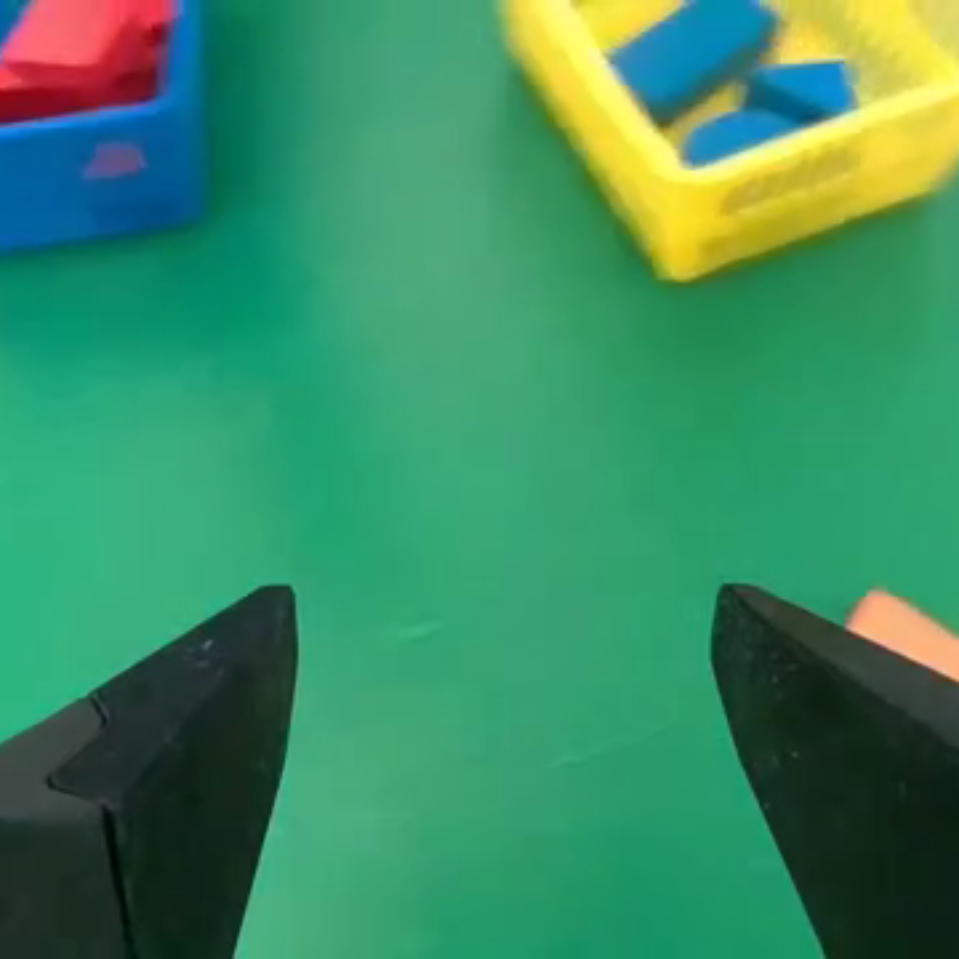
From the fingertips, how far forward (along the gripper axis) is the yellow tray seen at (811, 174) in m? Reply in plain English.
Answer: Approximately 0.152 m.
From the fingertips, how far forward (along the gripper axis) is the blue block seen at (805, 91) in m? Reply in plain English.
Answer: Approximately 0.197 m.
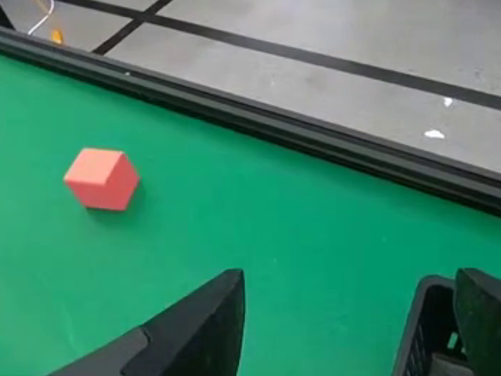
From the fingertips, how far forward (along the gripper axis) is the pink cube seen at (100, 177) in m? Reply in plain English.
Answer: Approximately 0.182 m.
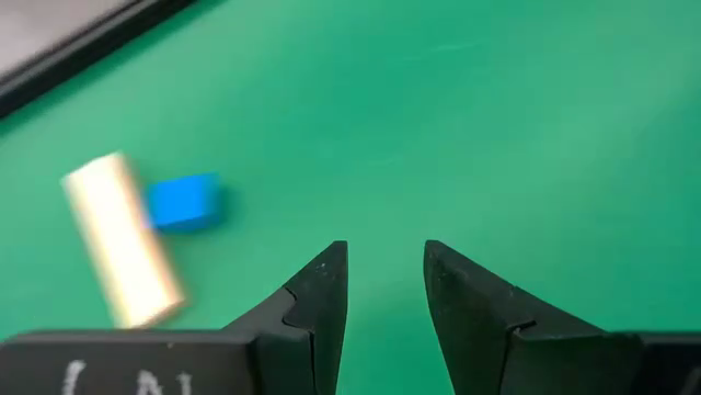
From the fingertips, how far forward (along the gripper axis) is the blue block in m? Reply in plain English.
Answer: Approximately 0.112 m.
